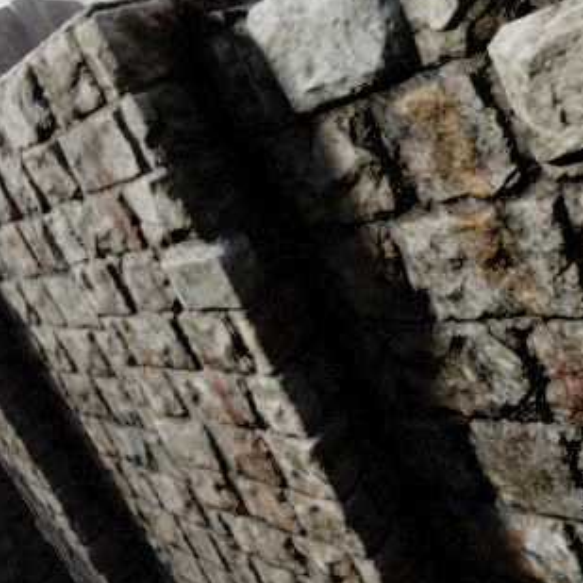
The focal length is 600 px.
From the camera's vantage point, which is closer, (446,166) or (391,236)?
(446,166)

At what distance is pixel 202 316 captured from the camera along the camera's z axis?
2.79 meters

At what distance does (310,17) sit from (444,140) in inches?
25.1

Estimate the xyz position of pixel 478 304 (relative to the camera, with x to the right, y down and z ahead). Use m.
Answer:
(0.71, 0.03, 2.31)

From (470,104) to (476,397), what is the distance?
125cm

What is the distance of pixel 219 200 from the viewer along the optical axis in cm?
252

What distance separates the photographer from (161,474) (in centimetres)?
529

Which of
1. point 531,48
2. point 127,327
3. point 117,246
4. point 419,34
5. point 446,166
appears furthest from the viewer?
point 127,327

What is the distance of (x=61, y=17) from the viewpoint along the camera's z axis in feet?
89.5

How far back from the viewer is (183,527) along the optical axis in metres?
5.57

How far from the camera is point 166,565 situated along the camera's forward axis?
21.1 ft

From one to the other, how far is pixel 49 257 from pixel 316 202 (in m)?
2.74

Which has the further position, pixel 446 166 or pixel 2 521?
pixel 2 521

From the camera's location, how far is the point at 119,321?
11.0 ft

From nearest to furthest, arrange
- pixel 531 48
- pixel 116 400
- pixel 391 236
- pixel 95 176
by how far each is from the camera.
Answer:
pixel 531 48, pixel 391 236, pixel 95 176, pixel 116 400

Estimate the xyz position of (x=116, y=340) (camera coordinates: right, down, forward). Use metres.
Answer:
(-0.99, 0.25, 3.50)

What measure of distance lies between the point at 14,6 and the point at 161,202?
2910cm

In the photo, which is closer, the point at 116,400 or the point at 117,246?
the point at 117,246

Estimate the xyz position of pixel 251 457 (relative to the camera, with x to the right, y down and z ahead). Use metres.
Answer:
(-0.20, 0.80, 3.19)

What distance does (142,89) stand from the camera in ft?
7.54

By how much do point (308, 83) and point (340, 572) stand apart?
7.83ft

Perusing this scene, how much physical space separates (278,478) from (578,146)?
2129 mm

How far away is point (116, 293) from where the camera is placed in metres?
3.21
